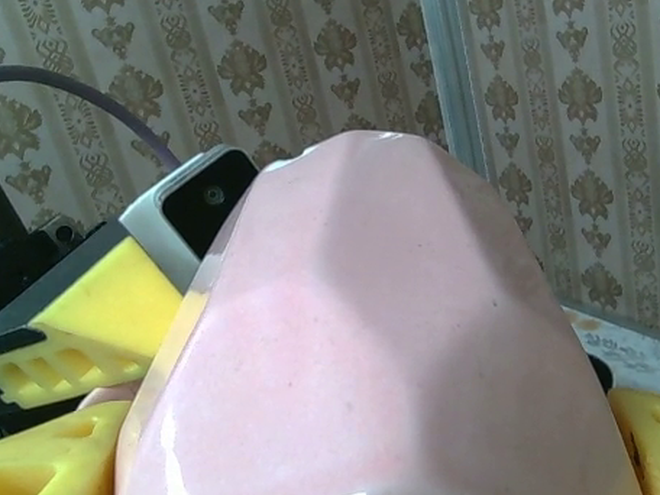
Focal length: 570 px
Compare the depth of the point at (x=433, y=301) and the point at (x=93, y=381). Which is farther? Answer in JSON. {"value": "point at (x=93, y=381)"}
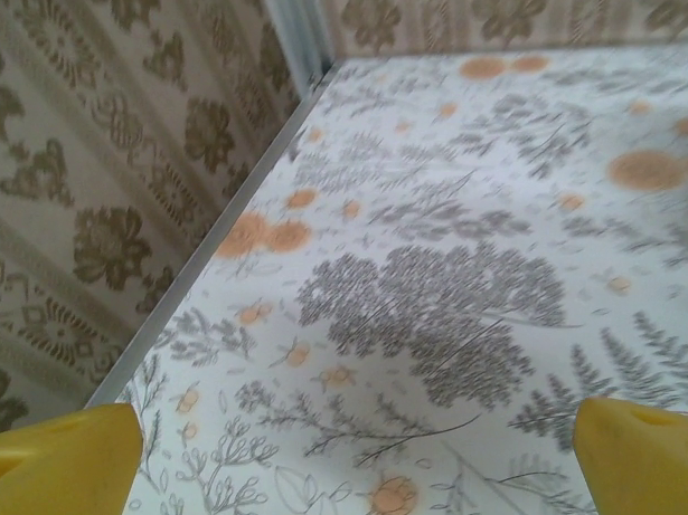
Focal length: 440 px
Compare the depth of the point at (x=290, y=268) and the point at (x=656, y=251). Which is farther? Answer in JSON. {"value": "point at (x=290, y=268)"}
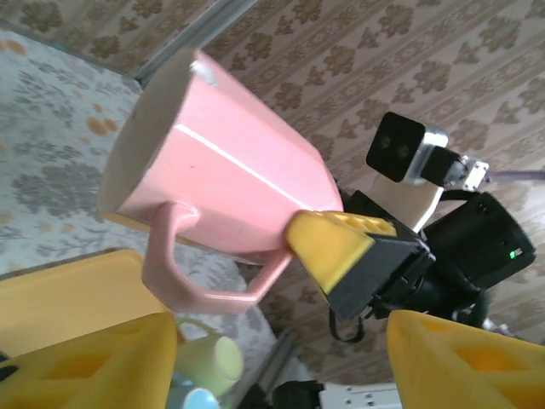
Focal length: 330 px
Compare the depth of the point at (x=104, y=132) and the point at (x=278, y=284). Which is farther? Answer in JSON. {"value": "point at (x=278, y=284)"}
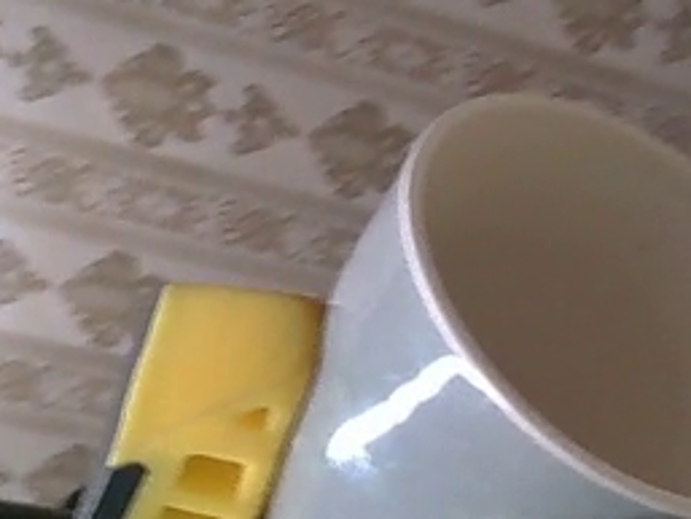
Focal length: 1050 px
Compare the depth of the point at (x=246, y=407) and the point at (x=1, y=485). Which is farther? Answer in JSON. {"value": "point at (x=1, y=485)"}
